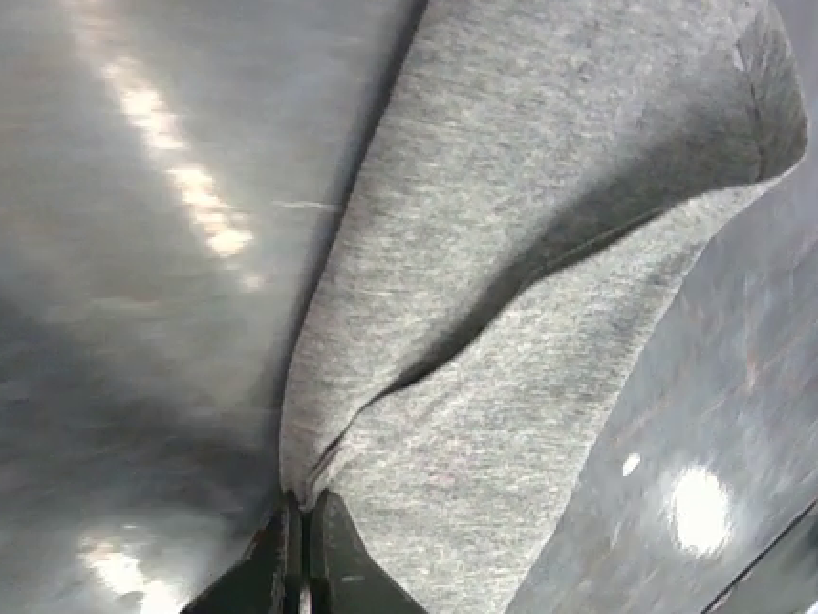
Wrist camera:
Q1. Looking down the gripper's axis, how far ahead of the tips is the grey cloth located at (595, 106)? A rough figure will do.
A1. Around 2 in.

Q2. How far is the grey cloth displaced sideways from the gripper fingers? A rough figure will do.
A2. Right 2 in.

